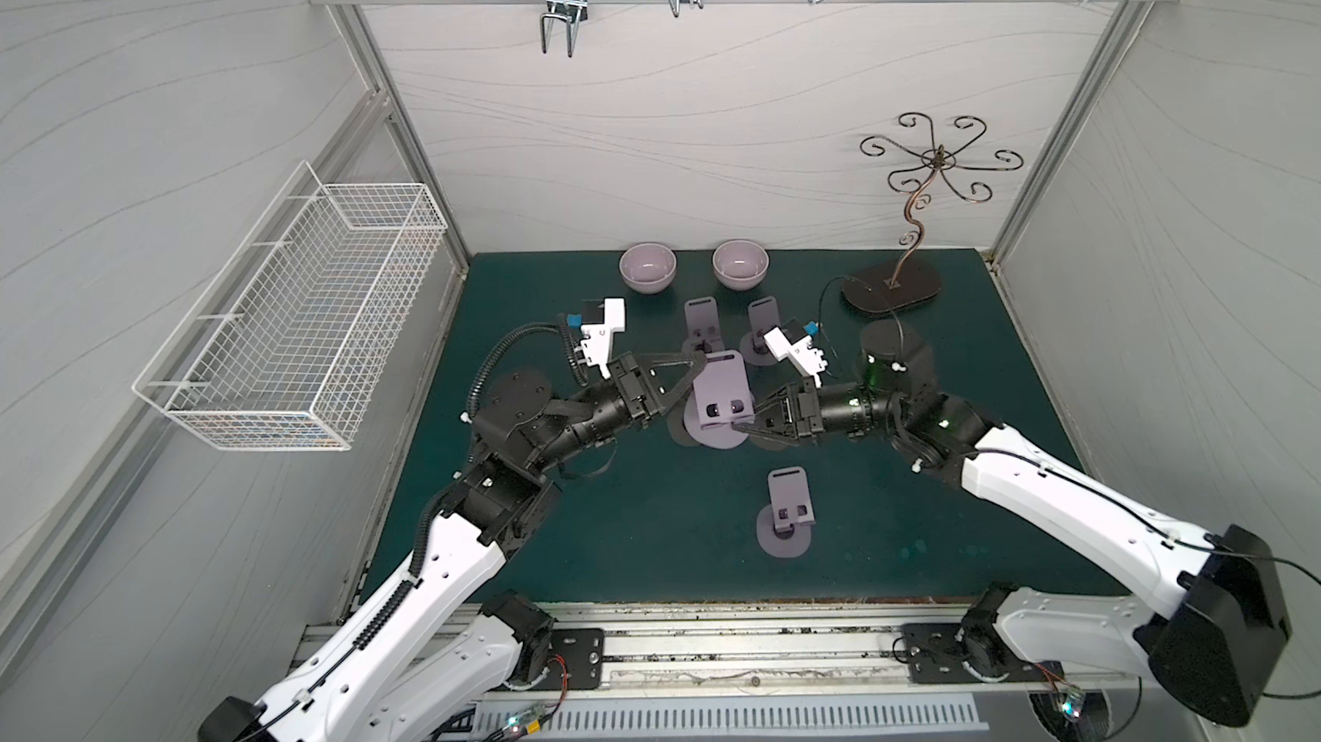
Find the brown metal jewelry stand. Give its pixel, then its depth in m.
(880, 289), 1.165 m
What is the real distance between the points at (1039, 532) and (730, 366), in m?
0.33
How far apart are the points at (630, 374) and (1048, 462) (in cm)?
39.7
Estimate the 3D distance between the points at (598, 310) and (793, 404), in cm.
24.3
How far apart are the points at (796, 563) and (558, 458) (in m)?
0.46
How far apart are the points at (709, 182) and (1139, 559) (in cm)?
90.2
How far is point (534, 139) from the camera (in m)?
1.04
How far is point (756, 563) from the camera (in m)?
0.83
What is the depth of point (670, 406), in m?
0.58
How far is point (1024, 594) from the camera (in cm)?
65.1
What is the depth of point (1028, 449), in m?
0.53
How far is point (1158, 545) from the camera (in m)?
0.44
